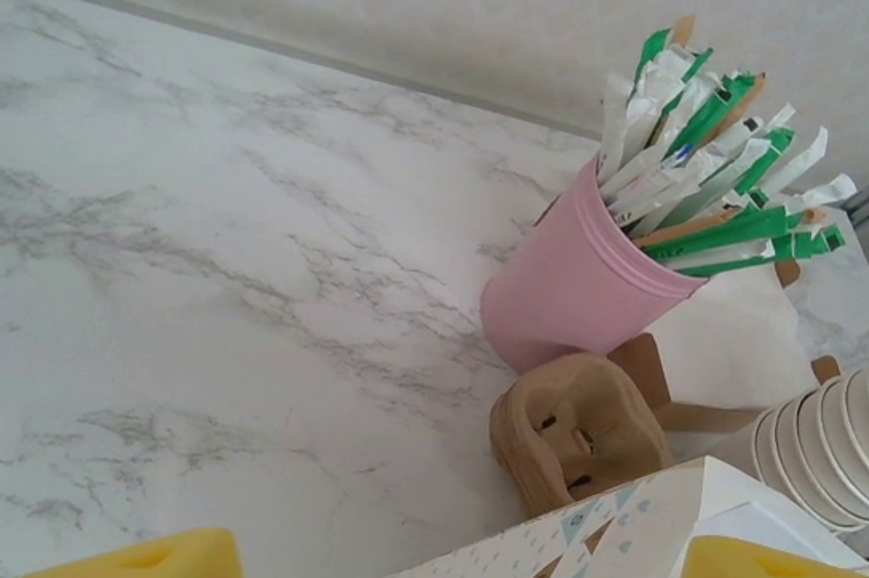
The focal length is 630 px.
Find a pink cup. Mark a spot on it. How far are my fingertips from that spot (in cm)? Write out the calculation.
Where the fingertips would meet: pixel (462, 567), depth: about 9.5 cm
Pink cup: pixel (577, 289), depth: about 39.7 cm
Forward = object depth - fingertip depth = 39.7 - 9.5 = 30.2 cm
Right of the fingertips: about 7.6 cm
Down from the fingertips: about -8.2 cm
Total distance = sqrt(forward^2 + right^2 + down^2) = sqrt(30.2^2 + 7.6^2 + (-8.2)^2) = 32.2 cm
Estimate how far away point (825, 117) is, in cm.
68.7
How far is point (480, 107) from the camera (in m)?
0.612
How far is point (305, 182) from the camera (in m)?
0.476
